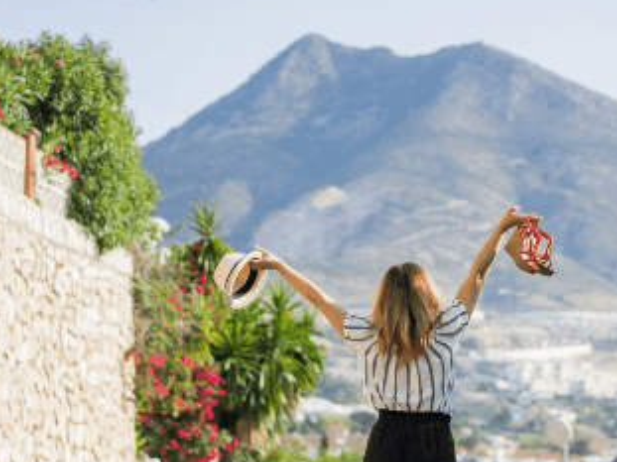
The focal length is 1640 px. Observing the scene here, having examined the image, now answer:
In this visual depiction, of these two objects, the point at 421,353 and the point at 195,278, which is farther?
the point at 195,278

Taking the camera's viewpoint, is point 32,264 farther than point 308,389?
No

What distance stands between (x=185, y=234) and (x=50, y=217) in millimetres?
16649

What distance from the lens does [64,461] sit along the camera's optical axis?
71.9 feet

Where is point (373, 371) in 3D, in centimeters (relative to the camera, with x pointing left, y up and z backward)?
(-30, -65, -758)

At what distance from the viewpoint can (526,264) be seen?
24.7 feet

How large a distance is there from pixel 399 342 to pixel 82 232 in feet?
52.9

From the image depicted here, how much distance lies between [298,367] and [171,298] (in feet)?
32.4

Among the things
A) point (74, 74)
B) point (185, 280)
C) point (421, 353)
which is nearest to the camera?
point (421, 353)

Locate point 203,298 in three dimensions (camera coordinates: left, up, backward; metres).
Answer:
(2.21, -1.43, -34.83)

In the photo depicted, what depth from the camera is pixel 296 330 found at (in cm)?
4055

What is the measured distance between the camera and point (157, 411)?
33.9 m

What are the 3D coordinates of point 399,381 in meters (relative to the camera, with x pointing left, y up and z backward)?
(-0.42, -0.69, -7.51)

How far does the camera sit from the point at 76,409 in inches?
897

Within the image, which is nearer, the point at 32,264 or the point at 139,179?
the point at 32,264

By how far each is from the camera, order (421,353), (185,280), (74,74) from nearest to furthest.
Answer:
(421,353) → (74,74) → (185,280)

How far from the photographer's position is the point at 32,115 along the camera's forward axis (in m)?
24.1

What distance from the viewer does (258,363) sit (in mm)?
39834

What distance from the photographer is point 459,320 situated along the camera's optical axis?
7.60 meters

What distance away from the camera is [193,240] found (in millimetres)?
38458

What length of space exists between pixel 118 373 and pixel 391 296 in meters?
18.9

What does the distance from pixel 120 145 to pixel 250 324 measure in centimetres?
1649

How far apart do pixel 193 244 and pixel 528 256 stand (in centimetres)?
3078
